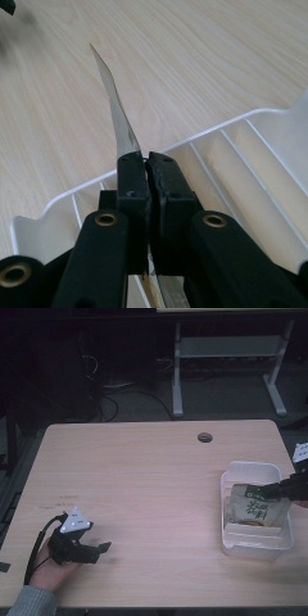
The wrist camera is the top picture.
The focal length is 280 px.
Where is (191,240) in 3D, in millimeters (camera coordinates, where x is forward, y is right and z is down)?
(69, 9, 21)

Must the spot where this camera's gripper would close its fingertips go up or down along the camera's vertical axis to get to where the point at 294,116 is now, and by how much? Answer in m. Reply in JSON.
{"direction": "up", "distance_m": 0.037}

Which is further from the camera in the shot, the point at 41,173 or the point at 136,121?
the point at 136,121

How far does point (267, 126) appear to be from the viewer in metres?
0.258

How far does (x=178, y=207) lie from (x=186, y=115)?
0.251 m

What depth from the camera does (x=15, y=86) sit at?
14.27 inches

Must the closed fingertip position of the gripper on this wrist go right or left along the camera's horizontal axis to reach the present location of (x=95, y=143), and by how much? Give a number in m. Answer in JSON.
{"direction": "left", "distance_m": 0.060}

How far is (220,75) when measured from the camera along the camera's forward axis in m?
0.341

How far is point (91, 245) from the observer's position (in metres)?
0.059

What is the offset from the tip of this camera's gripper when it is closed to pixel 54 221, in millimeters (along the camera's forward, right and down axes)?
(116, -78, 51)

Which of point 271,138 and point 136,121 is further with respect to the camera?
point 136,121

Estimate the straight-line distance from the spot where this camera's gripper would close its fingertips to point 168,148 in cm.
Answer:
12.7

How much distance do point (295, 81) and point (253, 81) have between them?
4.3 centimetres

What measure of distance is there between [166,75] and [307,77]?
0.154 metres

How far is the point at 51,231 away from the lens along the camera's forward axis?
22.5 centimetres

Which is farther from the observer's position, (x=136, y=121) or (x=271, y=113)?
(x=136, y=121)

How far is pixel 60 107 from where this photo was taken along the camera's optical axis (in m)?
0.338

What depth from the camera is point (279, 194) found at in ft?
0.871

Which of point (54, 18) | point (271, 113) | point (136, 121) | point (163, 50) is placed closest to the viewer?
point (271, 113)

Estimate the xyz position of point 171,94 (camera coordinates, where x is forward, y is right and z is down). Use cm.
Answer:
(33.3, 1.9, -7.0)

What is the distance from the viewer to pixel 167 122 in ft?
1.033

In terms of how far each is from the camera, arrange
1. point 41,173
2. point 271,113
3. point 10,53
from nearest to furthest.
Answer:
point 271,113, point 41,173, point 10,53

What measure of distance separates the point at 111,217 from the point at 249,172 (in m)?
0.225

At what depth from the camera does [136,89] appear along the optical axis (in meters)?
0.342

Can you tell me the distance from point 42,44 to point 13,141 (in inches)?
6.66

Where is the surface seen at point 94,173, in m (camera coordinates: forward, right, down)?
(0.292, -0.064, 0.021)

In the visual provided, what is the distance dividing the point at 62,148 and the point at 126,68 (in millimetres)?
134
